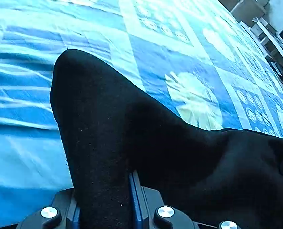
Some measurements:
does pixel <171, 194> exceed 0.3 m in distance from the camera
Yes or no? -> No
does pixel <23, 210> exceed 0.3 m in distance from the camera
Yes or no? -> No
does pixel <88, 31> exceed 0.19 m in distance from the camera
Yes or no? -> Yes
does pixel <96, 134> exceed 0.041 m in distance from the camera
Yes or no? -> Yes
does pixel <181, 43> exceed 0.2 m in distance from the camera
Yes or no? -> Yes
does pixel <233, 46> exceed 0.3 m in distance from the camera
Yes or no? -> Yes
